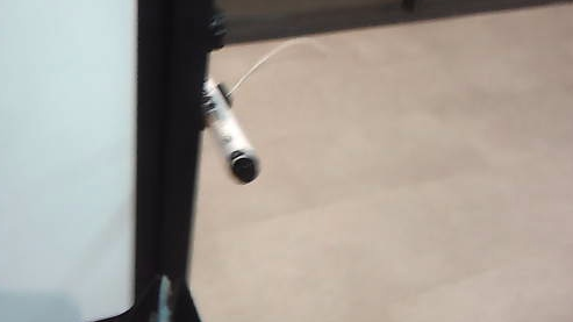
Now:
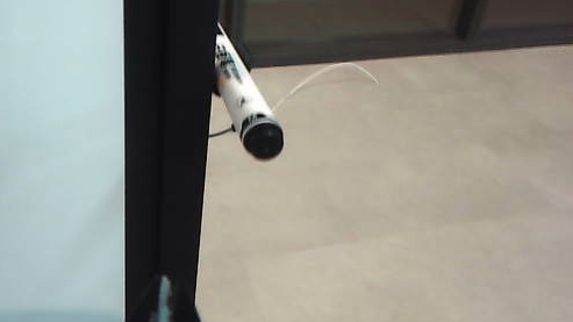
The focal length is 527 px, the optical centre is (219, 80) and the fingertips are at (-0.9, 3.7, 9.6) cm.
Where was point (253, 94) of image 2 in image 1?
[234, 133]
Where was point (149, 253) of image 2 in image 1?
[150, 253]
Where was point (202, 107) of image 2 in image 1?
[194, 143]
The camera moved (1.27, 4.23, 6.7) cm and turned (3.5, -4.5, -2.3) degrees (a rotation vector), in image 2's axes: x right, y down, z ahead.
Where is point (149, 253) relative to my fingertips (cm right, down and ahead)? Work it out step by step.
In image 1: (150, 253)
Lens distortion: small
Without the rotation = (150, 253) rotated by (-3.5, 4.5, 2.3) degrees = (183, 286)
Disparity in x = 183 - 149 = 34 px
Pixels from centre = 183 - 219 = -36 px
Depth = (focal length * move right - pixels from centre * move ahead) / disparity = (527 * 1.27 - (-36) * 6.7) / 34 = (669.29 - (-241.2)) / 34 = 910.49 / 34 = 26.8 cm
Right of the camera = (x - centre x) * depth / focal length = (149 - 219) * 26.8 / 527 = -3.6 cm
Down from the camera = (y - centre y) * depth / focal length = (253 - 80) * 26.8 / 527 = 8.8 cm
From the fingertips = (right, down, depth) - fingertips = (-3.6, 8.8, 26.8) - (-0.9, 3.7, 9.6) = (-2.7, 5.1, 17.2) cm
Is that point where the fingertips would close? no
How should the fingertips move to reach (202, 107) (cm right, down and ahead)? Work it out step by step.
In image 1: (194, 143)
Lens distortion: small
Without the rotation = (194, 143) rotated by (-3.5, 4.5, 2.3) degrees = (232, 176)
Disparity in y = 176 - 107 = 69 px
Pixels from centre = 176 - 80 = 96 px
Depth = (focal length * move down - pixels from centre * move ahead) / disparity = (527 * 4.23 - 96 * 6.7) / 69 = (2229.21 - 643.2) / 69 = 1586.01 / 69 = 23.0 cm
Right of the camera = (x - centre x) * depth / focal length = (202 - 219) * 23.0 / 527 = -0.7 cm
Down from the camera = (y - centre y) * depth / focal length = (107 - 80) * 23.0 / 527 = 1.2 cm
From the fingertips = (right, down, depth) - fingertips = (-0.7, 1.2, 23.0) - (-0.9, 3.7, 9.6) = (0.2, -2.5, 13.4) cm
Is that point where the fingertips would close? no
